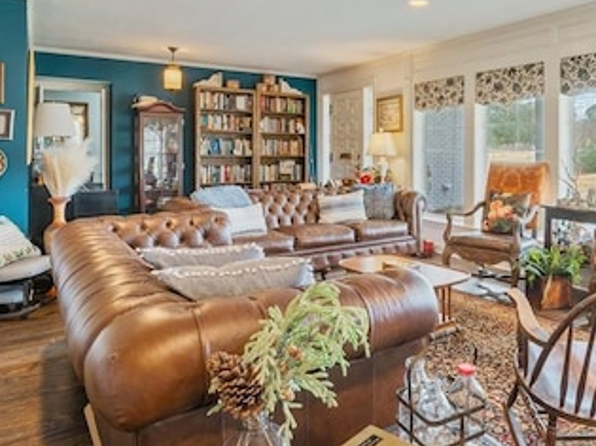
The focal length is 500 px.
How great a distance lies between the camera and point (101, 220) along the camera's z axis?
12.3 feet

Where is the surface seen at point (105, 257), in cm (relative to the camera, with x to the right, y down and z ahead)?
(-64, 10, 201)

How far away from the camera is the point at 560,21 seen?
4018mm

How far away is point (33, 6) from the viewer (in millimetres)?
4762

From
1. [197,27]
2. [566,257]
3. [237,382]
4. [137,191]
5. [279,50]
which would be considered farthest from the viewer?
[137,191]

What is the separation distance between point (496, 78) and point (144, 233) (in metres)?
3.56

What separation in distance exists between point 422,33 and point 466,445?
15.3 feet

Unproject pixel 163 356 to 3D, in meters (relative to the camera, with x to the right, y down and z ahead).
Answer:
(-0.27, 0.28, 1.26)

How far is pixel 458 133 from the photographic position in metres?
5.58

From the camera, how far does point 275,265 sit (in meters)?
1.82

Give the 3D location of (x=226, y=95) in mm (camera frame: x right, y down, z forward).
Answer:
(-965, -1871, 7497)

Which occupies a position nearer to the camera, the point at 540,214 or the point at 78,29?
the point at 540,214

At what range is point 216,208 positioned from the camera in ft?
15.1

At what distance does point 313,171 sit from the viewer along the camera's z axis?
8253 millimetres

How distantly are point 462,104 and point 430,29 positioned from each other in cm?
95

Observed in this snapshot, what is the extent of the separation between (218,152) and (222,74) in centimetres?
114

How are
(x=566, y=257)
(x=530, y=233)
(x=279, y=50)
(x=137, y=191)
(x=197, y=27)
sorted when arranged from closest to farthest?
(x=566, y=257)
(x=530, y=233)
(x=197, y=27)
(x=279, y=50)
(x=137, y=191)

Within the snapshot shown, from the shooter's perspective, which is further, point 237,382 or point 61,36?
point 61,36

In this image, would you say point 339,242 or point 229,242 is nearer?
point 229,242

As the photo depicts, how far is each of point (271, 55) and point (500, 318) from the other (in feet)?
15.2

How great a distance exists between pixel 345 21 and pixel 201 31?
1575 millimetres

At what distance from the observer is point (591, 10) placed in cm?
372

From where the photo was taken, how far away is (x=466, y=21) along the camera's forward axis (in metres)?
4.54
